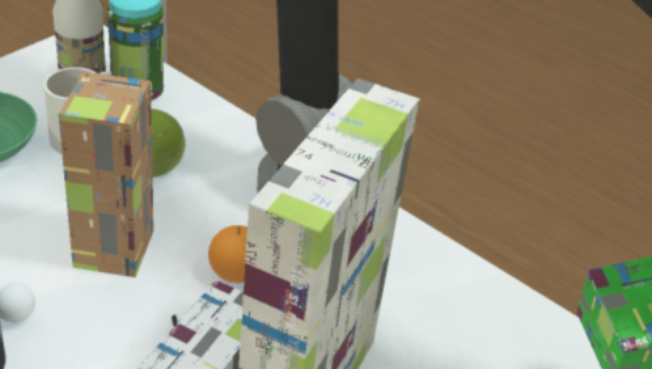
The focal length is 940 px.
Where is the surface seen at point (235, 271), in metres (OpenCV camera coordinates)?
(-0.093, 0.089, 0.969)

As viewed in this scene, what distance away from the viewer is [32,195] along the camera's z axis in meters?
1.075

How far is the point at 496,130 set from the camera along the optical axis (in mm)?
2641

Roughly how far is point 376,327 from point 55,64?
2.048 feet

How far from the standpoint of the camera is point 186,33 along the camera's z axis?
9.462 ft

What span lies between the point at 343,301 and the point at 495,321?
11.19 inches

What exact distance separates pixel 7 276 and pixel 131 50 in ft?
1.117

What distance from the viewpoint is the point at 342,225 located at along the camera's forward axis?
68.1 centimetres

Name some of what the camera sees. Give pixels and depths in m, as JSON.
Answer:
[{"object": "bottle", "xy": [77, 12], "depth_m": 1.110}, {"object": "jar", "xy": [136, 35], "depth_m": 1.158}]

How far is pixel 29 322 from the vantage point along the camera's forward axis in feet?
3.061

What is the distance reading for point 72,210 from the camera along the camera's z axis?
941mm

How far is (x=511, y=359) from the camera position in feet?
3.156

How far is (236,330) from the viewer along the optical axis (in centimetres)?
85.4

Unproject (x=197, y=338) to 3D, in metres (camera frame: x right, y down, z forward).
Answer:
(-0.115, 0.137, 0.842)
